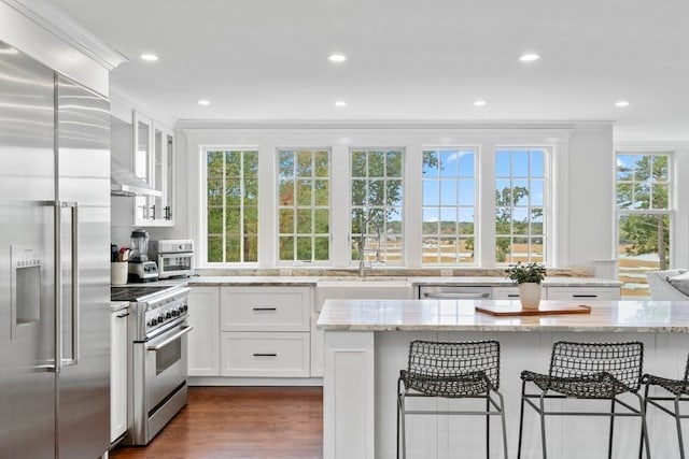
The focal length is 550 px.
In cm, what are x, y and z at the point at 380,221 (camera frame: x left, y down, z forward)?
(-37, -8, 568)

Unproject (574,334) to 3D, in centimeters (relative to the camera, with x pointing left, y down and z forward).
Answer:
(-124, 57, 299)

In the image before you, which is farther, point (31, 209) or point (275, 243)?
point (275, 243)

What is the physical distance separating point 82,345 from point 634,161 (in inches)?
261

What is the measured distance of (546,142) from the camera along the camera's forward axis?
5.57m

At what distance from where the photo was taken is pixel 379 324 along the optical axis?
9.14ft

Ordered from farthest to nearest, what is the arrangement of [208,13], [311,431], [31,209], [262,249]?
[262,249], [311,431], [208,13], [31,209]

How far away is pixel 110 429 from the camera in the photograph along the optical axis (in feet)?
10.5

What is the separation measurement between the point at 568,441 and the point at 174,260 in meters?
3.52

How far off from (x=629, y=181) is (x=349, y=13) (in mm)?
5499

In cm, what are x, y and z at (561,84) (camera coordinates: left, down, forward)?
(-161, -108, 411)

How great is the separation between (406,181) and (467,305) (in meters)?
2.35

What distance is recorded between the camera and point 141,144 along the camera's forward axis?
473 cm

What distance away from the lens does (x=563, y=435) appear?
302 cm

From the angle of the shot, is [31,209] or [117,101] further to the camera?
[117,101]

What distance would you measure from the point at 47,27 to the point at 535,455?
130 inches

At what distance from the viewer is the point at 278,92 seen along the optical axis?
4395mm

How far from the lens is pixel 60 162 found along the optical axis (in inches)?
103

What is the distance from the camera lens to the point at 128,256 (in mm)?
4441

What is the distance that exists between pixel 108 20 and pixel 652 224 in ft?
21.8

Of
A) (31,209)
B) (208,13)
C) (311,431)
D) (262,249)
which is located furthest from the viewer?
(262,249)

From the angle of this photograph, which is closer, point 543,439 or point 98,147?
point 543,439

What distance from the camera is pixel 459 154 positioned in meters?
5.71
